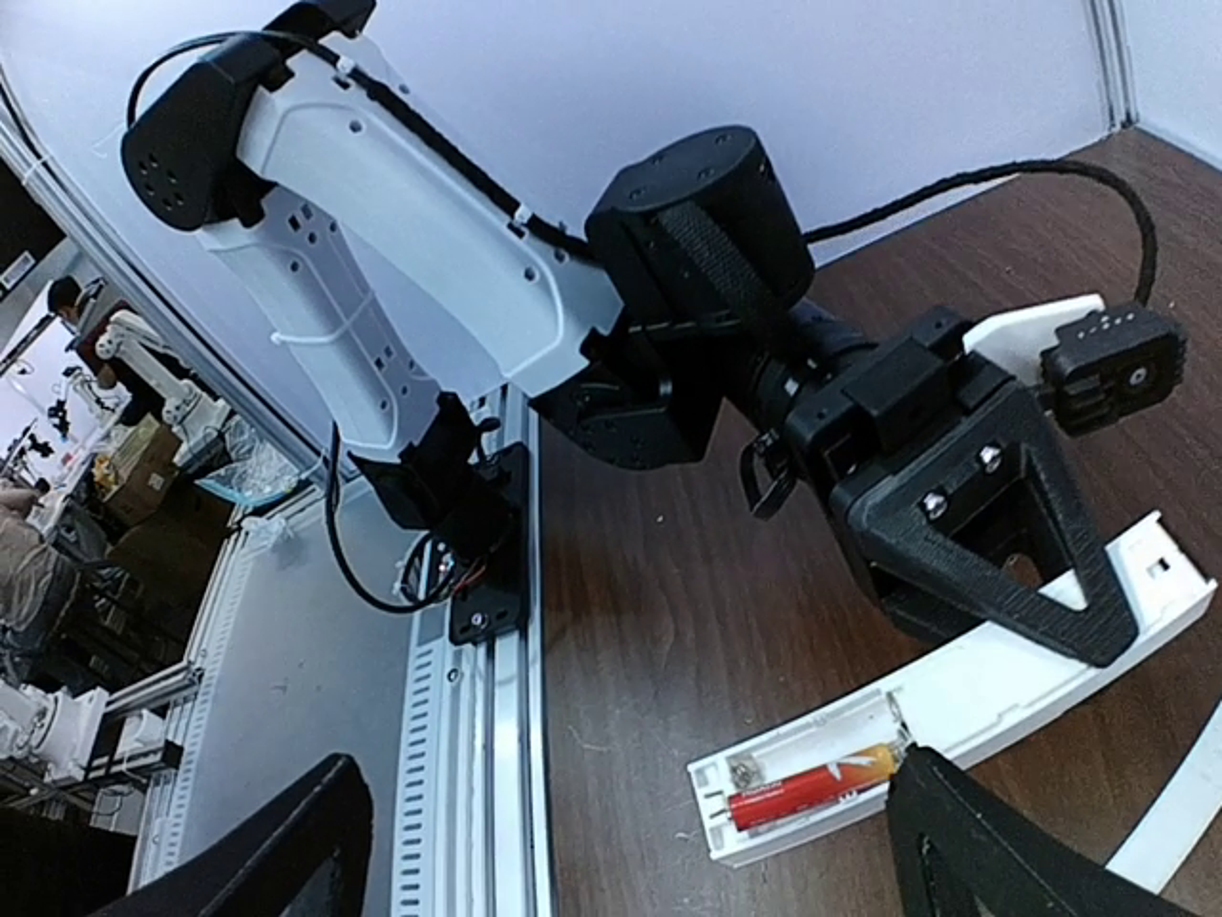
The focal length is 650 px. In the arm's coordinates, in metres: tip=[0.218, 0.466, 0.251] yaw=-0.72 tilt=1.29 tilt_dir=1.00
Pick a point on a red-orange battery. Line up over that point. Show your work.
Red-orange battery: at (812, 786)
Where the gripper would land: (868, 910)
Error right in the picture ≈ 0.015 m (as if seen from straight overhead; perspective puts the point's pixel left of the landing spot)
Error up in the picture ≈ 0.017 m
Picture right, in the arm's axes = (cos(yaw), sin(yaw)) = (cos(-0.72), sin(-0.72)) = (0.752, -0.659)
Picture up, in the arm's axes = (-sin(yaw), cos(yaw)) = (0.659, 0.752)
Move = error right · picture right + error up · picture up = 0.015 · (0.752, -0.659) + 0.017 · (0.659, 0.752) = (0.022, 0.003) m
New position = tip + move = (0.218, 0.466) + (0.022, 0.003) = (0.240, 0.469) m
Distance to move = √(0.022² + 0.003²) = 0.022 m
Already lined up (within 0.02 m)? 0.022 ≥ 0.02, so no
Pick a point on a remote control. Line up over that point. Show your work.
Remote control: at (993, 698)
Where the gripper would land: (868, 910)
Error right in the picture ≈ 0.064 m
Error up in the picture ≈ 0.027 m
Picture right, in the arm's axes = (cos(yaw), sin(yaw)) = (cos(-0.72), sin(-0.72)) = (0.752, -0.659)
Picture up, in the arm's axes = (-sin(yaw), cos(yaw)) = (0.659, 0.752)
Move = error right · picture right + error up · picture up = 0.064 · (0.752, -0.659) + 0.027 · (0.659, 0.752) = (0.066, -0.022) m
New position = tip + move = (0.218, 0.466) + (0.066, -0.022) = (0.284, 0.444) m
Distance to move = √(0.066² + (-0.022)²) = 0.070 m
Already lined up (within 0.02 m)? 0.070 ≥ 0.02, so no
